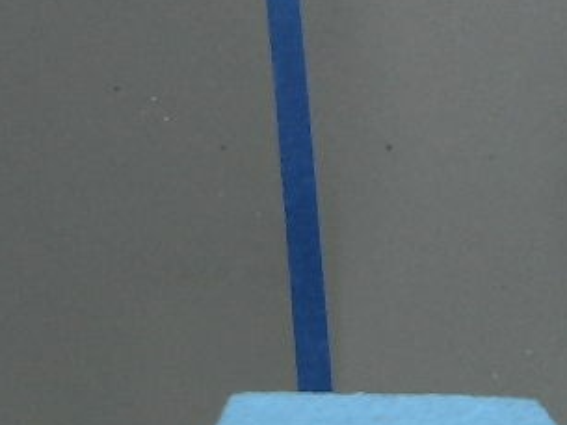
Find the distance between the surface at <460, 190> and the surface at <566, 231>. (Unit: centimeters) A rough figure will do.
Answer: 3 cm
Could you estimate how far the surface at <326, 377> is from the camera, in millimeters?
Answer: 260 mm
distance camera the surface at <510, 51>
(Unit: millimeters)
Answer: 252 mm
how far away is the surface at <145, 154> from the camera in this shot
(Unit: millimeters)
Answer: 259 mm
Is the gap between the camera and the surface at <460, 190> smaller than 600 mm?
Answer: yes
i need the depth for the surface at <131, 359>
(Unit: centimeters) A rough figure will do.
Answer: 26 cm
